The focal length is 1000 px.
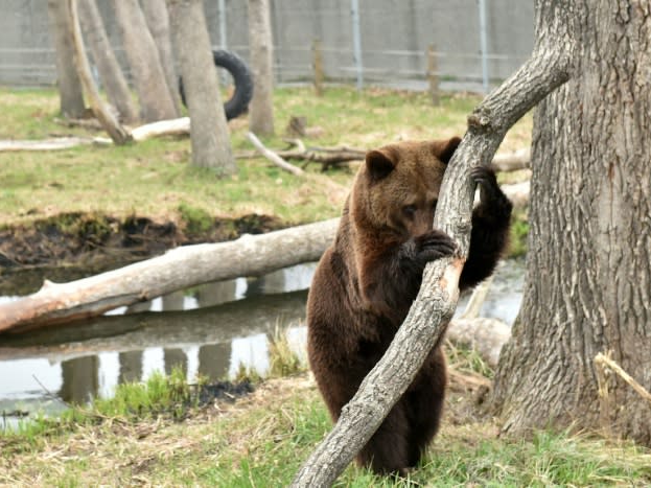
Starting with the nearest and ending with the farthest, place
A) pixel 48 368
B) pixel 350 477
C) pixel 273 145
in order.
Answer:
pixel 350 477
pixel 48 368
pixel 273 145

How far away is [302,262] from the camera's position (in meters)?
12.2

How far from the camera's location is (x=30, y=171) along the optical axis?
55.0ft

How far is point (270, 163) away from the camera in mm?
17371

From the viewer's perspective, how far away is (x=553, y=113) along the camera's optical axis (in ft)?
18.3

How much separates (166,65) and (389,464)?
18.4 metres

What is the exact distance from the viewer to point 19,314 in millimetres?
10426

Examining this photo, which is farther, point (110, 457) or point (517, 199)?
point (517, 199)

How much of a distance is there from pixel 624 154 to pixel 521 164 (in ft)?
30.6

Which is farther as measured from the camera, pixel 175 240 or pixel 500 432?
pixel 175 240

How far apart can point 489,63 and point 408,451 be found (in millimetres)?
19824

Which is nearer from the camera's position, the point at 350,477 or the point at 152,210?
the point at 350,477

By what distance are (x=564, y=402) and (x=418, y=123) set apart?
15.1 meters

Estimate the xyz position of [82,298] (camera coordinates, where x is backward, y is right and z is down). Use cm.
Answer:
(-1072, -262, 58)

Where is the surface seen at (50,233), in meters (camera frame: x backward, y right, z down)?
(-13.50, -3.72, -0.14)

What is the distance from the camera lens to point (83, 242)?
13.4 m

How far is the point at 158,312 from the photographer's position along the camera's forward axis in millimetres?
11904

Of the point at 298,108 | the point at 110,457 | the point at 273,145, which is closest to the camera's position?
the point at 110,457

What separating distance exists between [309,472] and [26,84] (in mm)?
29681

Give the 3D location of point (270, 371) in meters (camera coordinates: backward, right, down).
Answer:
(-8.59, -0.47, 1.09)

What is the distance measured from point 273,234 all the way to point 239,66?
7.90m

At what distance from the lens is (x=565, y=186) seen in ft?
18.0

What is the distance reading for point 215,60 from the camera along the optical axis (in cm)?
2003
